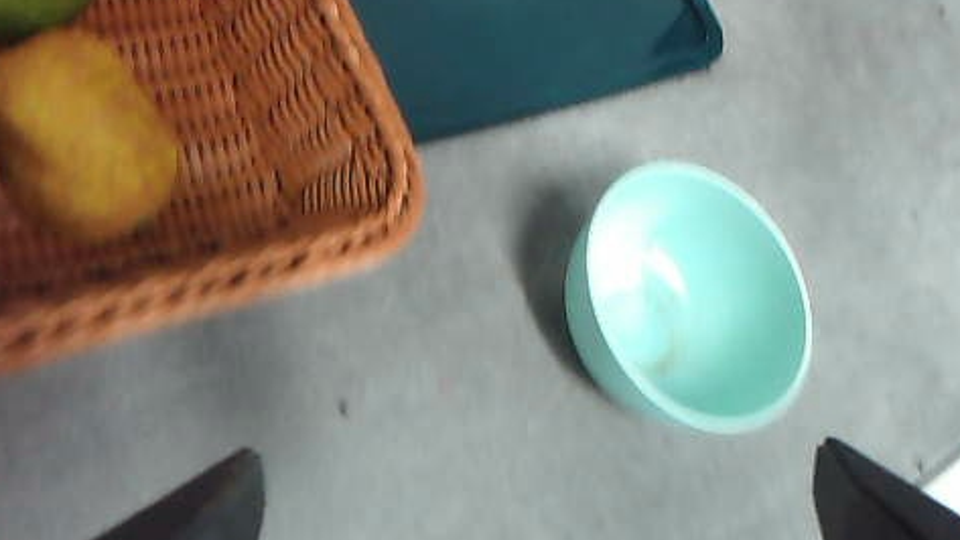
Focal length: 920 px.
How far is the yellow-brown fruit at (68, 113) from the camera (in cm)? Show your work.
True span: about 6.9 cm
Edges: (31, 38), (128, 232)
Span in the image = sqrt((128 - 31)^2 + (232 - 38)^2) = 217 px
Distance from the camera = focal length * true span / span in the image = 920 * 6.9 / 217 = 29.3 cm
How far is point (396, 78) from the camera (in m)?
0.431
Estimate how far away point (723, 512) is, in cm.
43.5
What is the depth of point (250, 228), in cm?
36.4
